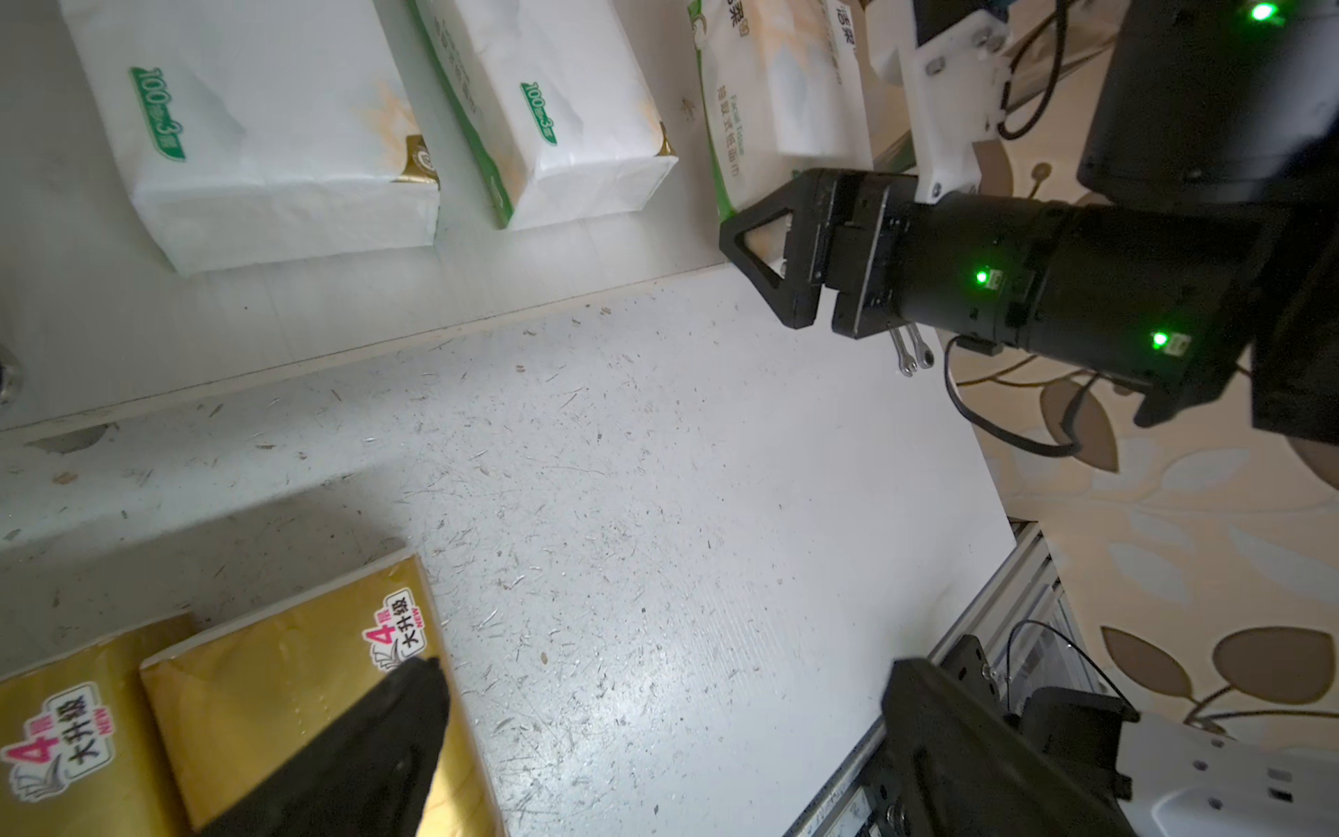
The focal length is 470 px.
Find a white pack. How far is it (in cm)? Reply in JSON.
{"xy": [546, 85], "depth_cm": 20.5}
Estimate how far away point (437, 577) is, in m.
0.256
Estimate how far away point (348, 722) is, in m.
0.074
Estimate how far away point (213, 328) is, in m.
0.178
